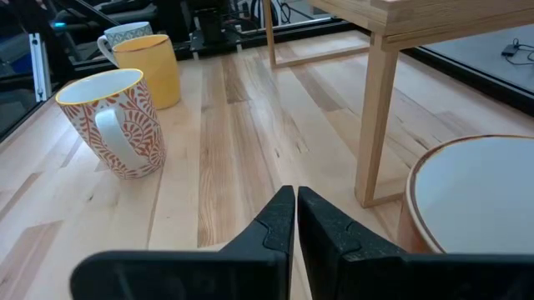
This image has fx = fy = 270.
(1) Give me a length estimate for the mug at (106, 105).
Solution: approximately 5.0 inches
